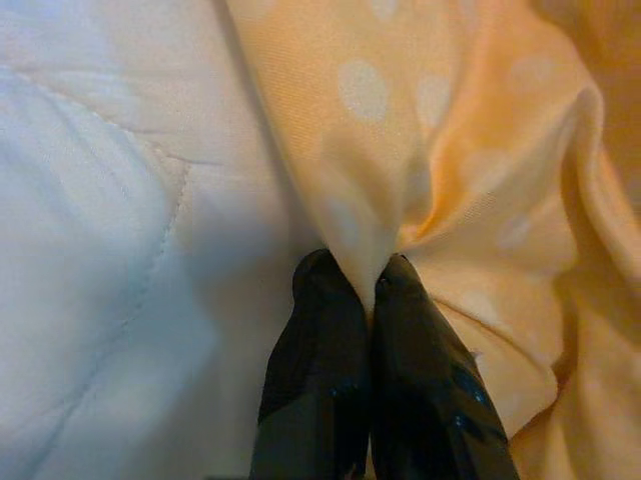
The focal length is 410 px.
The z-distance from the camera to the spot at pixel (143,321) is 8.1 cm.
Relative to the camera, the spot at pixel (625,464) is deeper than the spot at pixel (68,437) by 3.5 cm.
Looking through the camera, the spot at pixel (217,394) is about 8.8 cm away.
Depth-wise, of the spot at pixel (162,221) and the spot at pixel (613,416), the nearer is the spot at pixel (162,221).
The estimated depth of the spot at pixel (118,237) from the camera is 7.6 cm.
